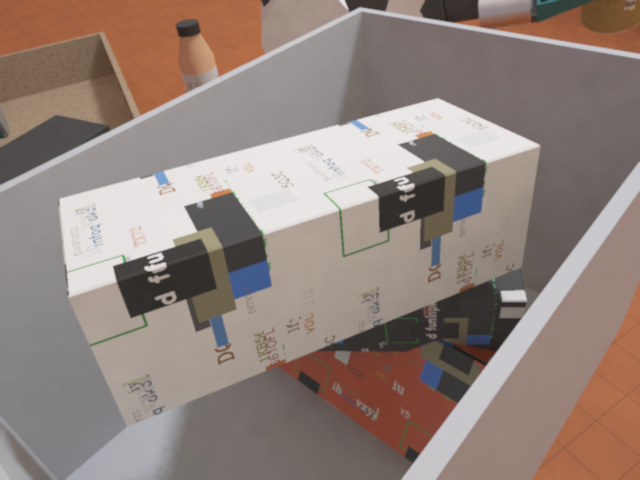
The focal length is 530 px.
The camera is separated from the point at x=384, y=405 by 36 cm.
Along the depth axis, the point at x=446, y=40 lies beyond the point at x=256, y=285 by 18 cm.
By my estimate, the box at x=289, y=247 is 21 cm from the camera.
The point at x=38, y=337 sits 32 cm from the camera.
Looking through the camera, the point at x=551, y=153 is about 39 cm away.
Measured from the camera, the point at x=465, y=373 is 32 cm away.
